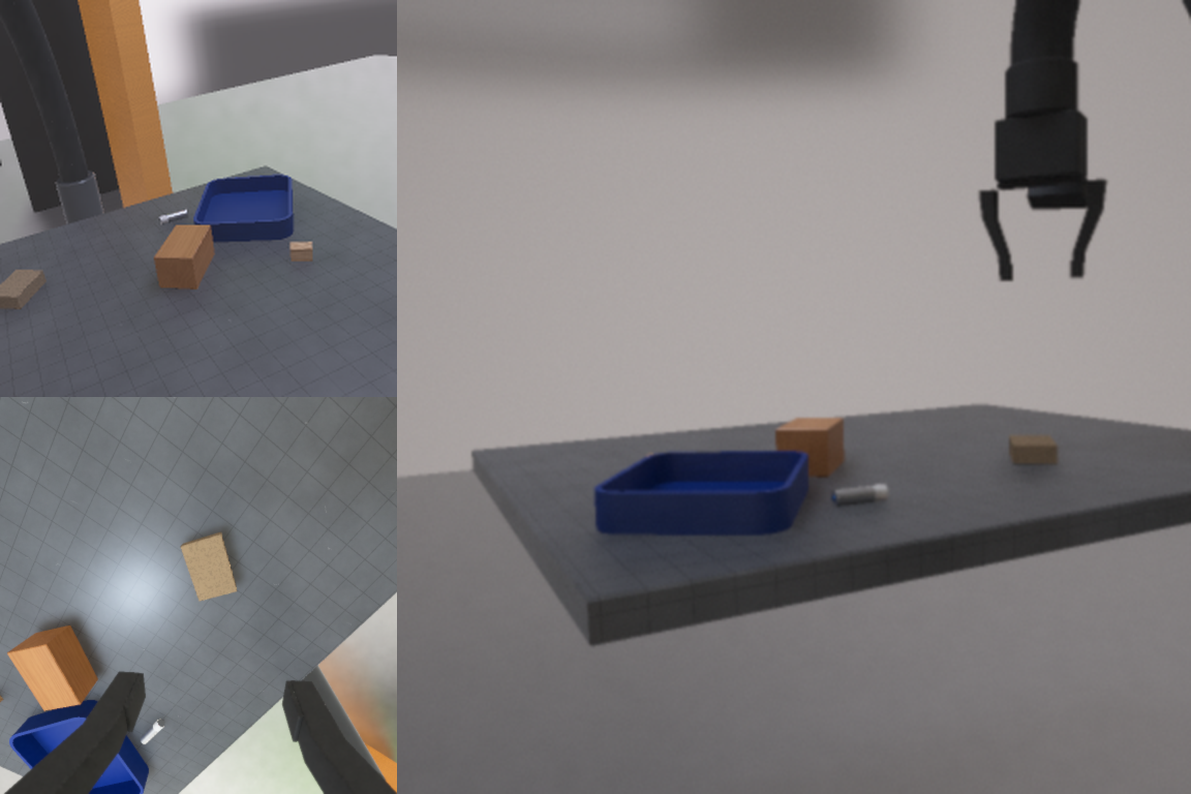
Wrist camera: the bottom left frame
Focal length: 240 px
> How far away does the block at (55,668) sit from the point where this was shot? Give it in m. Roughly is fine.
0.31 meters.
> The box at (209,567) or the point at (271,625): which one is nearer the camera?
The box at (209,567).
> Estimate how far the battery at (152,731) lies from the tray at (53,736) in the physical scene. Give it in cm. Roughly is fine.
18 centimeters.
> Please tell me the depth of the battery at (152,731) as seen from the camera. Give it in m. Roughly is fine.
0.38 meters.
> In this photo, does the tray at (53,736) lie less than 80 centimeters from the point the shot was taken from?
Yes.
